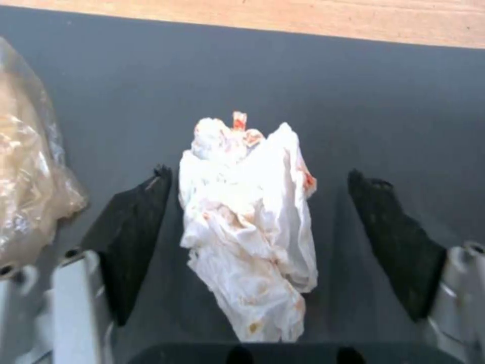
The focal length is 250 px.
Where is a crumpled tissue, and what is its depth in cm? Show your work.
Pixel: (250, 223)
Endpoints: (183, 227), (310, 226)
Size in pixels = sqrt((310 - 183)^2 + (227 - 226)^2) = 127 px
Actual size: about 4.9 cm
Depth = focal length * actual size / size in pixels = 250 * 4.9 / 127 = 9.6 cm
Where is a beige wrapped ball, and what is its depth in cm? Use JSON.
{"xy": [31, 171], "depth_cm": 8.0}
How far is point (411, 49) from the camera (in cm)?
18.4
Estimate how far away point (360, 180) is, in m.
0.116
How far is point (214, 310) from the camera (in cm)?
9.8
